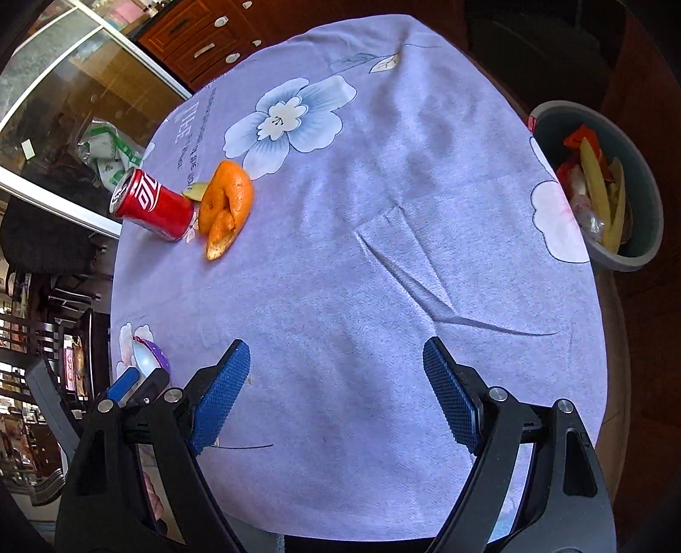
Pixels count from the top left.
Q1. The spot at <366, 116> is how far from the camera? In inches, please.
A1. Somewhere near 8.0 inches.

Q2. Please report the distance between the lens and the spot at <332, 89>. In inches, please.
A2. 9.0 inches from the camera.

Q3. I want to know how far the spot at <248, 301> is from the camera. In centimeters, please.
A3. Around 19.8 centimeters.

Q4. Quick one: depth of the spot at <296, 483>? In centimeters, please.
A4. 14.9 centimeters or so.

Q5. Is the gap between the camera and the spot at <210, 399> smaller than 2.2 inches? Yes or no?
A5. no

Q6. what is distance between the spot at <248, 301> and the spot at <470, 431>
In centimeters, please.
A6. Close to 17.8 centimeters.

